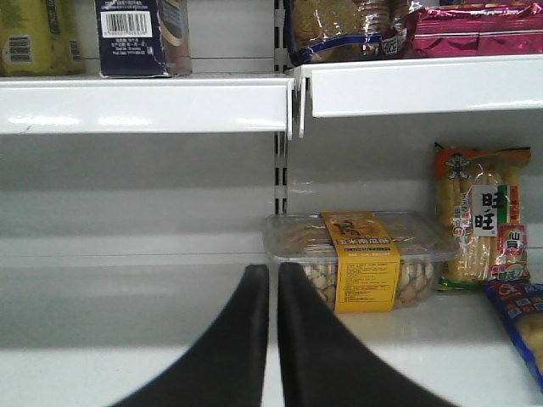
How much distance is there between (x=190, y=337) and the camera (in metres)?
0.50

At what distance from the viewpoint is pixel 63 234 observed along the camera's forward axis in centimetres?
66.5

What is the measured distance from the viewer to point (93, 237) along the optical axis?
0.67 meters

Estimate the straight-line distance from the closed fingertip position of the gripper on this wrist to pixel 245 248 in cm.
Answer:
55.5

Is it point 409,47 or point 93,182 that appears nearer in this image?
point 409,47

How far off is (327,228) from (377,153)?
0.473 feet

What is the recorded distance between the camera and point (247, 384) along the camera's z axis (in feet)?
0.21

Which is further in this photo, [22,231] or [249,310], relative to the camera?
[22,231]

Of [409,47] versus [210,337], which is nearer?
[210,337]

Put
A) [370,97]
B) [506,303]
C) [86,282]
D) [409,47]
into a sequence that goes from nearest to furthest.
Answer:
[370,97] < [409,47] < [506,303] < [86,282]

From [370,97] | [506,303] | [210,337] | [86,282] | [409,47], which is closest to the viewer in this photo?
[210,337]

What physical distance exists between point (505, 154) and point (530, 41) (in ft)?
0.97

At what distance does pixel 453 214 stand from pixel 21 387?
1.821ft

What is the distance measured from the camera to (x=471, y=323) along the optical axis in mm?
515

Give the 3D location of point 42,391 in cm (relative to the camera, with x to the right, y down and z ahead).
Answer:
(-23.0, 20.2, 42.7)

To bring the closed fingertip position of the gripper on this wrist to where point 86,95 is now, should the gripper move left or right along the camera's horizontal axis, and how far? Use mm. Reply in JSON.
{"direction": "left", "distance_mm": 113}

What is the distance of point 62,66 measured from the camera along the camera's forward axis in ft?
1.64

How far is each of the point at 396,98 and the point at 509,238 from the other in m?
0.43

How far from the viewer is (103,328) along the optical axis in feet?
1.73

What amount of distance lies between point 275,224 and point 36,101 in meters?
0.40

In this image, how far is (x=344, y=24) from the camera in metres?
0.47

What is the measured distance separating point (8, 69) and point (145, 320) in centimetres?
33.4

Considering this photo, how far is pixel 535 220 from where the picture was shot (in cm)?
64.2

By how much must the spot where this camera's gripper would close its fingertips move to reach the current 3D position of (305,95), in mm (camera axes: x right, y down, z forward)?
(21, -89, 136)

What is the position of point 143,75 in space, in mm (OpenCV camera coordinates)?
(-85, -78, 282)

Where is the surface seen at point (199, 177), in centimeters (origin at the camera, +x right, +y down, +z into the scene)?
(-10.8, -2.1, 63.6)

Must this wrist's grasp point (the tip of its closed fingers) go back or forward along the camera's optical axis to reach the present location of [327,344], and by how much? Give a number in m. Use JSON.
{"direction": "back", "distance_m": 0.044}
